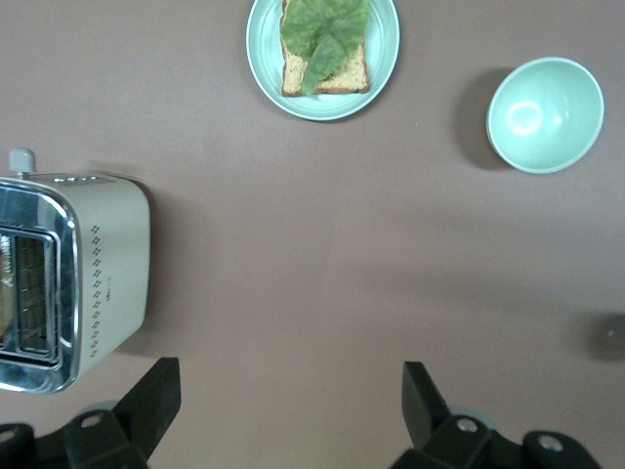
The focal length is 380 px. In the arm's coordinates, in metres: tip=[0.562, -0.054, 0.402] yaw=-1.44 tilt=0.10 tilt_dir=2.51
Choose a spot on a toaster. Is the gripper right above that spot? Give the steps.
Toaster: at (73, 278)
Spot straight below the gripper: (327, 237)
Gap right in the picture ≈ -0.274 m
Gap up in the picture ≈ -0.018 m
Picture right, in the arm's axes = (cos(yaw), sin(yaw)) = (cos(-1.44), sin(-1.44)) = (0.130, -0.991)
Picture up, in the arm's axes = (-sin(yaw), cos(yaw)) = (0.991, 0.130)
Move = gap right · picture right + gap up · picture up = -0.274 · (0.130, -0.991) + (-0.018) · (0.991, 0.130) = (-0.053, 0.269) m
New position = tip + move = (0.562, -0.054) + (-0.053, 0.269) = (0.509, 0.215) m
Length of the move = √((-0.053)² + 0.269²) = 0.274 m
Lined up (within 0.02 m)? 0.274 ≥ 0.02, so no
